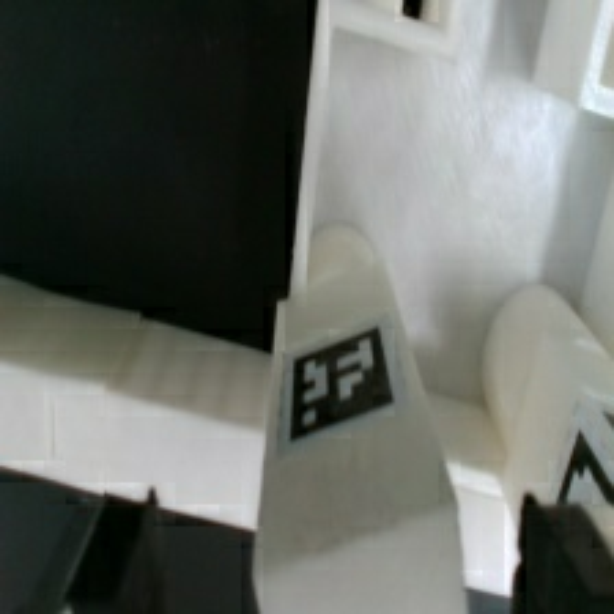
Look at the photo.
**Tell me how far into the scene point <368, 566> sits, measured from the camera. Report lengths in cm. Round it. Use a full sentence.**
Along the camera's viewing axis, point <368, 566> is 6 centimetres out.

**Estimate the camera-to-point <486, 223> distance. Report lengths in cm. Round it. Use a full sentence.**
Measured from the camera, point <486, 223> is 14 centimetres away.

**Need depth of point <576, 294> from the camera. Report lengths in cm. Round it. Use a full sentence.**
The camera sees point <576, 294> at a depth of 15 centimetres.

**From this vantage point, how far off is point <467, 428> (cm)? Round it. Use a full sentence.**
The camera is separated from point <467, 428> by 15 centimetres.

